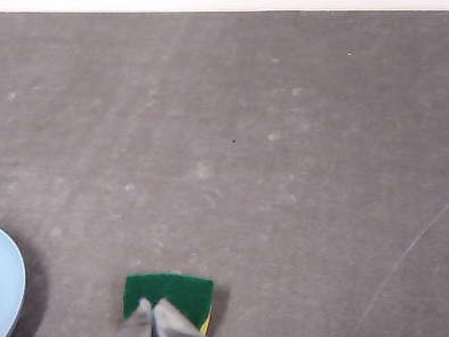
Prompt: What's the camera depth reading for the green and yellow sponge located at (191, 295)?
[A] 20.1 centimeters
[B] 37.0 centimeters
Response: [B]

